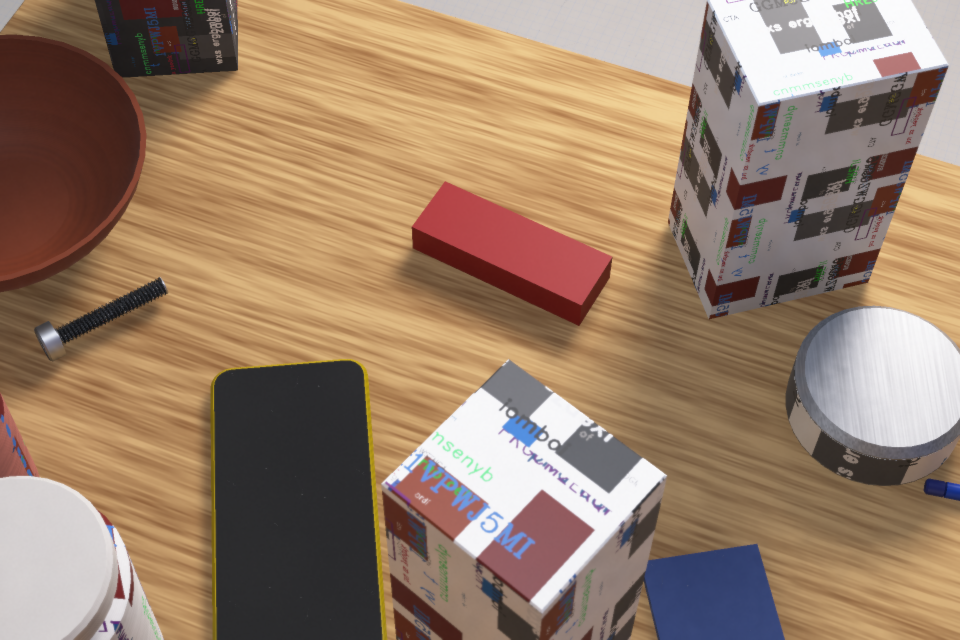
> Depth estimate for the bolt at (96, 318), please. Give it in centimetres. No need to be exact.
79
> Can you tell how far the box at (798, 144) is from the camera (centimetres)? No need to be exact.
70
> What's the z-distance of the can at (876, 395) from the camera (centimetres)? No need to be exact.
74
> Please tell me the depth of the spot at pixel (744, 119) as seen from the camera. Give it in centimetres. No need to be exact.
69
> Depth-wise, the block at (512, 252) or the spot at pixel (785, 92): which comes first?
spot at pixel (785, 92)
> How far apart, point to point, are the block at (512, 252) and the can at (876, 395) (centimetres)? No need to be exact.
19
